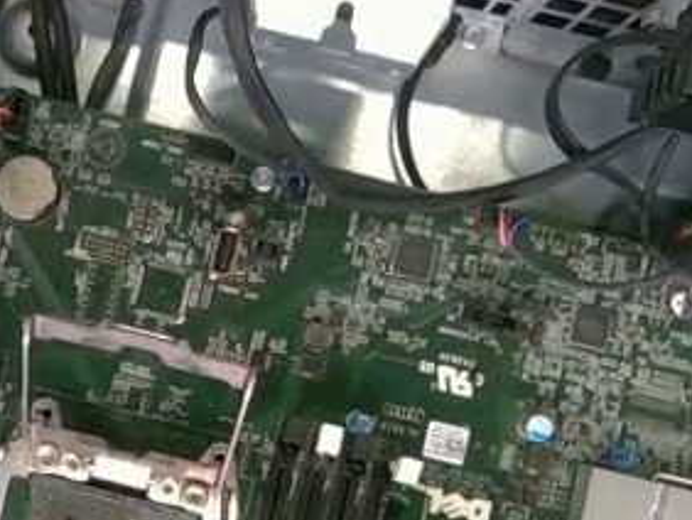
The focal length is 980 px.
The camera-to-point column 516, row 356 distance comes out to 31.3 cm.
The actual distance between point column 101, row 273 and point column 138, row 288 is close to 1.2 cm.
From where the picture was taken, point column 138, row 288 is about 29.7 cm away.
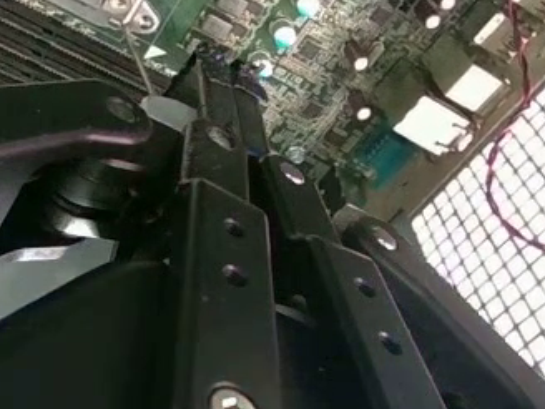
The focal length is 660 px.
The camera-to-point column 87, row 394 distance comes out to 6.6 cm.
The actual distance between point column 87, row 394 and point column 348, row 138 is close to 21.9 cm.
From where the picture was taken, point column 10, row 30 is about 22.4 cm away.
